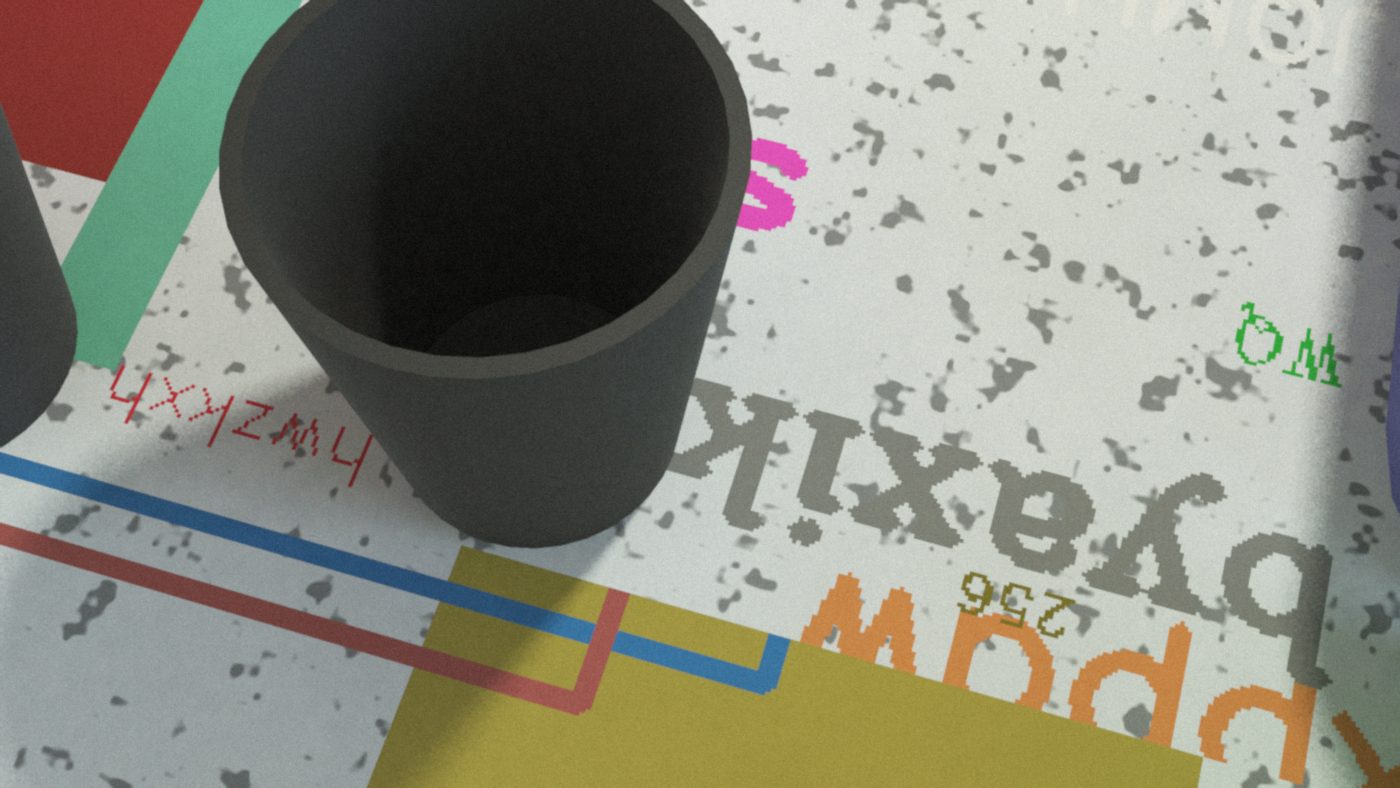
**Question:** depth from camera for the cup near x=497, y=237
(Unit: millimetres)
**Answer:** 305 mm

**Question:** Measure how much further back the spot at x=730, y=45 is relative to the spot at x=433, y=196. (Unit: millimetres)
**Answer:** 58 mm

**Question:** The spot at x=546, y=198 is how far from the camera (millimetres)?
**Answer:** 298 mm

**Question:** What depth would a depth sensor at the camera report for the spot at x=513, y=303 (millimetres)?
**Answer:** 319 mm

**Question:** Report the point-to-point distance between the cup near x=497, y=237 and the spot at x=433, y=196. (Unit: millimetres)
**Answer:** 17 mm

**Question:** What's the camera depth reading for the spot at x=419, y=284 (millimetres)?
**Answer:** 303 mm

**Question:** I want to know how far the spot at x=1294, y=113 is from the spot at x=944, y=386. (Unit: millimetres)
**Answer:** 90 mm

